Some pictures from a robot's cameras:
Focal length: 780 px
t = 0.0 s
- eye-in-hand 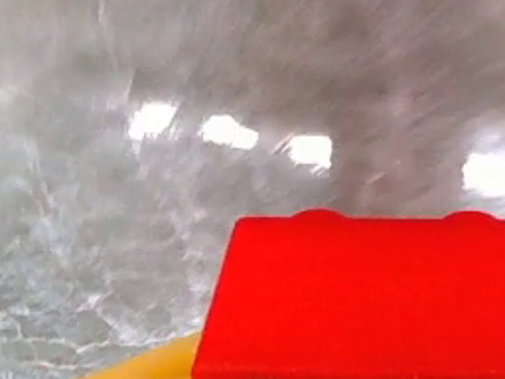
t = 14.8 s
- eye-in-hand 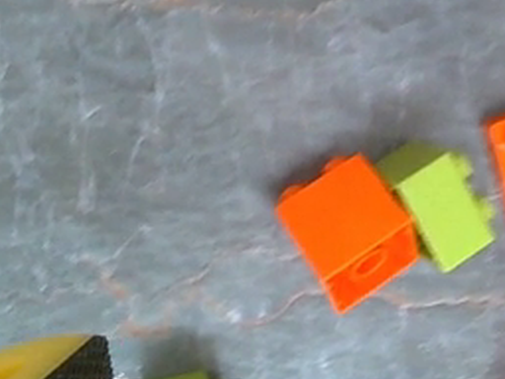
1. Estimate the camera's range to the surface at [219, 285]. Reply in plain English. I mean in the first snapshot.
Its depth is about 72 millimeters.
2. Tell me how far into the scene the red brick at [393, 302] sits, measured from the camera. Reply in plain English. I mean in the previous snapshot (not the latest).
It's 68 millimeters away.
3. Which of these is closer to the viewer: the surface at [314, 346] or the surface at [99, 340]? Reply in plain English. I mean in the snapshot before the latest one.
Should be the surface at [314, 346].
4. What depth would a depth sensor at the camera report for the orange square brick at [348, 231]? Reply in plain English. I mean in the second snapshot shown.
228 millimeters from the camera.
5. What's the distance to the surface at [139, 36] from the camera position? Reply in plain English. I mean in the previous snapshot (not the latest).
About 123 millimeters from the camera.
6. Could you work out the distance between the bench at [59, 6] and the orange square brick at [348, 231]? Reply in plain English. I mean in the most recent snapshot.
roughly 105 millimeters
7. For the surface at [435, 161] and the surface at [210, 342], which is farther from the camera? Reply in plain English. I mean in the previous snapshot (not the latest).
Looks like the surface at [435, 161].
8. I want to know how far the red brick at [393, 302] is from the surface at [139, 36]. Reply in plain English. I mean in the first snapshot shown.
71 millimeters or so.
